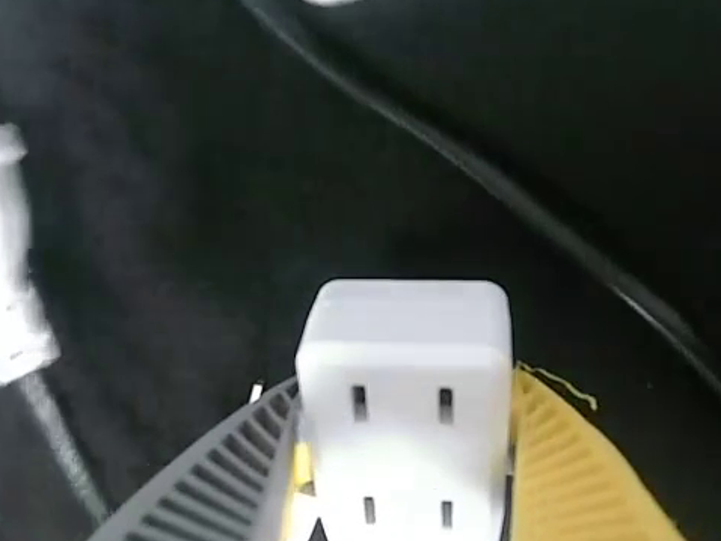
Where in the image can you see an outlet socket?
[404,434]

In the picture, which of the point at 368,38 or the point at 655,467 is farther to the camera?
the point at 655,467

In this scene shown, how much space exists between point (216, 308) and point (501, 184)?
57 millimetres

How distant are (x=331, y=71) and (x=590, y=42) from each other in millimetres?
42

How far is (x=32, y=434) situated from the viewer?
14.4 centimetres

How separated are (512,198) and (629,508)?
53 mm

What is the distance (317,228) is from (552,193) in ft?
0.137

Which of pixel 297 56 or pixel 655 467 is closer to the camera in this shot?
pixel 297 56

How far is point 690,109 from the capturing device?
11.3 cm

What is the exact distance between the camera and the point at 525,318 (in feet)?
0.418

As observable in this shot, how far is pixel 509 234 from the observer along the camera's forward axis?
12.2cm

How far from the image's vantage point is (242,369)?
0.135 m

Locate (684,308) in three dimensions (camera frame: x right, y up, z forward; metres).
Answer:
(0.059, -0.007, 0.124)

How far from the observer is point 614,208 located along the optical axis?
4.68 inches

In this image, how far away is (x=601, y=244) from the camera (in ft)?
0.398

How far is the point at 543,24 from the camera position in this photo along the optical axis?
0.110 m

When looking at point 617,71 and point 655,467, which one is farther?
point 655,467

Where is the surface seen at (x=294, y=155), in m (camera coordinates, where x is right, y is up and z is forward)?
(-0.011, 0.020, 0.120)
